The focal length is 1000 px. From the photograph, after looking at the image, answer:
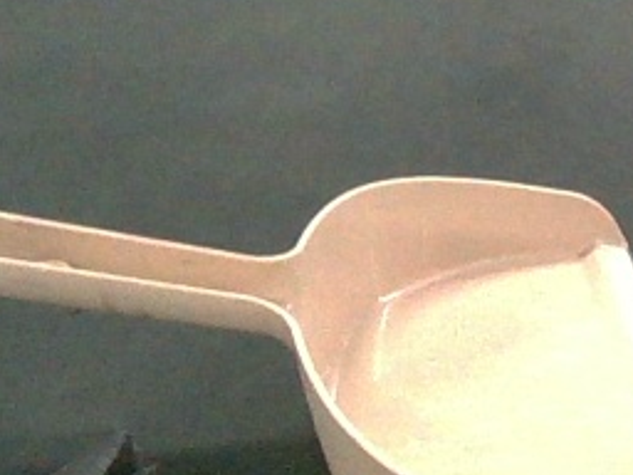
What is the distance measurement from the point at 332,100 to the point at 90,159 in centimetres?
16.5

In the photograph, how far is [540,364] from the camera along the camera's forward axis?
430mm

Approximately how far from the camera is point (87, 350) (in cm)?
46.3

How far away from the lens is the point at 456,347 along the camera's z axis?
0.443 meters

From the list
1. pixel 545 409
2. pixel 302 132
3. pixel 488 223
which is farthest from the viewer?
pixel 302 132

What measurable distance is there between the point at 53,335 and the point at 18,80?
12.36 inches

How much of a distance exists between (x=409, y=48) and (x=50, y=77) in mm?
259

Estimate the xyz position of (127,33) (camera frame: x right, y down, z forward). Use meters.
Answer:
(-0.144, -0.160, 0.811)

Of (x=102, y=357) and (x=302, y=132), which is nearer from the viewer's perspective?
(x=102, y=357)

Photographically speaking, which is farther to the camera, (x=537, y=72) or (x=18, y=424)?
(x=537, y=72)

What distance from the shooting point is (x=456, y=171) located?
59.3cm

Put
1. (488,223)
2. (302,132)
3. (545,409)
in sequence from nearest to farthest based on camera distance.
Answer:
(545,409)
(488,223)
(302,132)

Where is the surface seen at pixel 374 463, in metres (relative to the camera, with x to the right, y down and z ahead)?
(0.018, 0.069, 0.306)

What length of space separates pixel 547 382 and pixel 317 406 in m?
0.130

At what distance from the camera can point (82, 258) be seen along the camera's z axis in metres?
0.385

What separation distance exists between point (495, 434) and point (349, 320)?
8.5 cm

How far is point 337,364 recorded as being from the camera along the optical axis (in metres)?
0.428

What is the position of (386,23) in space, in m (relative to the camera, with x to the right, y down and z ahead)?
(0.058, -0.176, 0.819)

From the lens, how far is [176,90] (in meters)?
0.714

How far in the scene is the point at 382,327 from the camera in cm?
45.6

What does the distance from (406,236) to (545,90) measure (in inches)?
10.78

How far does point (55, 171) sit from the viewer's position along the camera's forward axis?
0.611 metres
